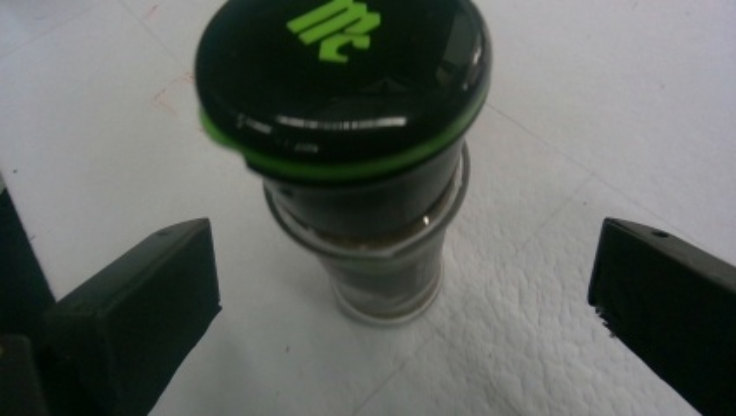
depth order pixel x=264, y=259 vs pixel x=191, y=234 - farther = pixel x=264, y=259
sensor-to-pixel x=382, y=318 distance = 13.3 cm
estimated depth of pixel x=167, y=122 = 19.9 cm
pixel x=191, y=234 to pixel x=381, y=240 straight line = 4.0 cm
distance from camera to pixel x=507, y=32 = 19.9 cm
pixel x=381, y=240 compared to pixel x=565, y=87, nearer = pixel x=381, y=240
